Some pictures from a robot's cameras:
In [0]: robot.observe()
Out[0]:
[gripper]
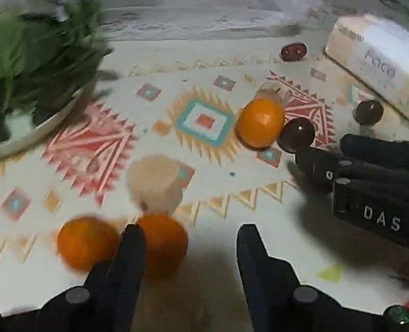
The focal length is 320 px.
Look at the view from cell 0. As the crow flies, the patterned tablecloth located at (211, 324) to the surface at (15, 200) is 14.4 centimetres.
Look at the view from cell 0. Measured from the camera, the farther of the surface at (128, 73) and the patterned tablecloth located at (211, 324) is the surface at (128, 73).
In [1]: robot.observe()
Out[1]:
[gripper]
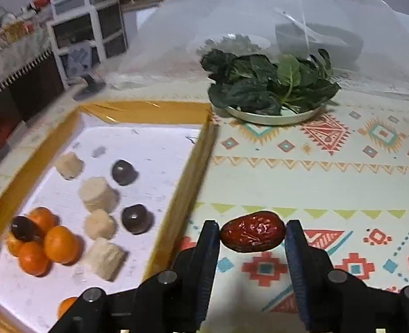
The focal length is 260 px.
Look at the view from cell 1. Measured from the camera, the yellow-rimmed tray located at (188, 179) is 24.2 centimetres away.
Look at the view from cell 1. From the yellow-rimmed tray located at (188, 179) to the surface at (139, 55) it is 36.8 centimetres.
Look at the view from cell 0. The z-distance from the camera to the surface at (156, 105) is 25.8 centimetres.
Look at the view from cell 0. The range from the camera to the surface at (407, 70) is 27.2 centimetres.
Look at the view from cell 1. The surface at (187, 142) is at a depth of 32.7 centimetres.
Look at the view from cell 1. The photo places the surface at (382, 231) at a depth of 19.6 centimetres.
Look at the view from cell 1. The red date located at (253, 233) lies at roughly 11.4 centimetres from the camera.
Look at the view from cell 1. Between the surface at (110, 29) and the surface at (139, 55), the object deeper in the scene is the surface at (110, 29).
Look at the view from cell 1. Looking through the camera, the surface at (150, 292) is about 7.4 centimetres away.
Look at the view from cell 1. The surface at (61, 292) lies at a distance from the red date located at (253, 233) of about 20.0 centimetres.
